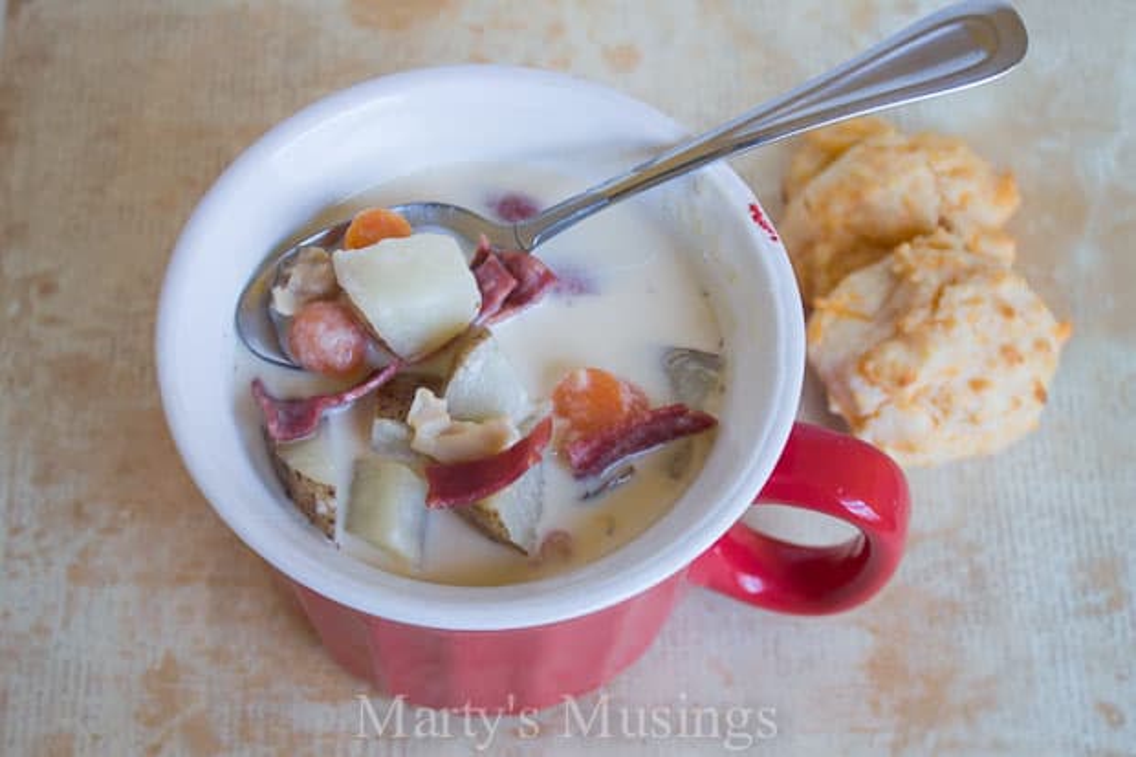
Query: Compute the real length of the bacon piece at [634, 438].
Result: About 2.8 centimeters
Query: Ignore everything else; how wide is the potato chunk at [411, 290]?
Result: About 2.9 centimeters
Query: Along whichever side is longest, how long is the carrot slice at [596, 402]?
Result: About 1.8 centimeters
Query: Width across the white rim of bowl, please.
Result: About 10.8 centimeters
